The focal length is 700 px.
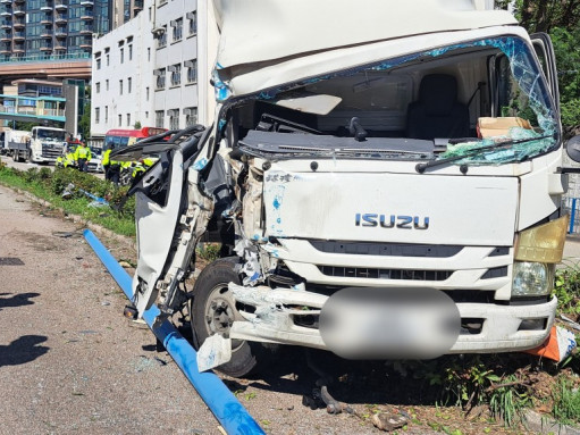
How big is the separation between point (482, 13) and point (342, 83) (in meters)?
1.08

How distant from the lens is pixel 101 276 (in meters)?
8.96

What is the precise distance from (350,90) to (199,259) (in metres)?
4.16

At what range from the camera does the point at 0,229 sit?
1290 centimetres

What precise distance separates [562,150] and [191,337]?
131 inches

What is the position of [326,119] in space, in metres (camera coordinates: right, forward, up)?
(0.28, 5.36, 0.74)

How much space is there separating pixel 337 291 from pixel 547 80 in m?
2.21

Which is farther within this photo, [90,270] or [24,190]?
[24,190]

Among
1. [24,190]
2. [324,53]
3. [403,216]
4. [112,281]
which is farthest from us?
[24,190]

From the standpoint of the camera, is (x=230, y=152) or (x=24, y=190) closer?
(x=230, y=152)

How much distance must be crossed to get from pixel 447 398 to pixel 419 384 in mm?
257

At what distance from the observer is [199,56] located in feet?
134

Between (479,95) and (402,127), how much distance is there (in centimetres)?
71

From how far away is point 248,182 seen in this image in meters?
4.73

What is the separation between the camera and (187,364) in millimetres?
5126

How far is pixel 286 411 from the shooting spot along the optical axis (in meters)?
4.74

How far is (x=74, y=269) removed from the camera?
30.7ft

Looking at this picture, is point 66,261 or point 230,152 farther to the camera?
point 66,261

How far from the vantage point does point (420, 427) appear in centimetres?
453

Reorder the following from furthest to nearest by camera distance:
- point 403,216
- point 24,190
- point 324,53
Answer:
point 24,190 → point 324,53 → point 403,216

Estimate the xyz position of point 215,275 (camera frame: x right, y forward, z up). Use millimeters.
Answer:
(-552, 5145, -426)

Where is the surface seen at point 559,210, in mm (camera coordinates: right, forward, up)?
(1665, 4402, 42)

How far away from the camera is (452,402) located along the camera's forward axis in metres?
4.90
